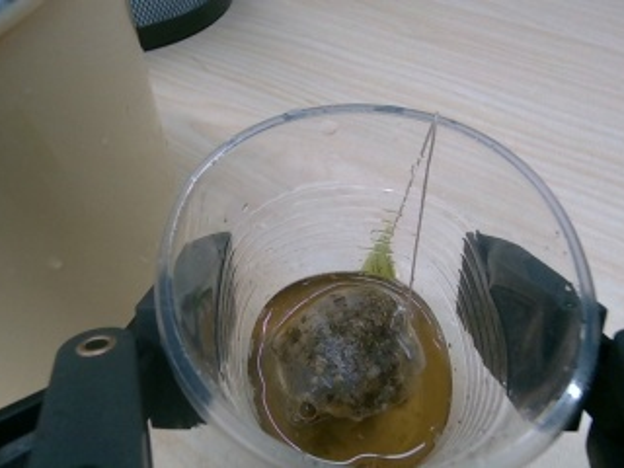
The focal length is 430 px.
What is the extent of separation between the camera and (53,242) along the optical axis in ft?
0.36

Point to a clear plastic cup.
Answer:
(375, 293)

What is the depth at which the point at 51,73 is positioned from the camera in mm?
88

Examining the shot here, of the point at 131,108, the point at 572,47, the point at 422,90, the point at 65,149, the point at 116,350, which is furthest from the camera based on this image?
the point at 572,47

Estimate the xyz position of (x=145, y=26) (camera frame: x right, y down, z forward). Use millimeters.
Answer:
(-118, -147, 297)

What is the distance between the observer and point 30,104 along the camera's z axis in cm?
8.6

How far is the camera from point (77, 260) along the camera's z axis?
0.398 feet

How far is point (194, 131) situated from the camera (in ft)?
0.83

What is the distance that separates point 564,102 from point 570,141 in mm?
41

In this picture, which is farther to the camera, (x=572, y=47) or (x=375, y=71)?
(x=572, y=47)

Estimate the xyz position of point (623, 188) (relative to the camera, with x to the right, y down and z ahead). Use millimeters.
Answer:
(168, -25, 229)

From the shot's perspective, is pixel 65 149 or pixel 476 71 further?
pixel 476 71

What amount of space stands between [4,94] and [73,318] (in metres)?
0.07

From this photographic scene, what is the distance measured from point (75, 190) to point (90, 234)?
0.02m

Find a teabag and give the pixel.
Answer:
(340,355)

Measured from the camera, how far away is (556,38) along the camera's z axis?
0.33 metres

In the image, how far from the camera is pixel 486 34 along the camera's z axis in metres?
0.33

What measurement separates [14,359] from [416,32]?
1.084ft

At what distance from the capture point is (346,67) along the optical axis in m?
0.30
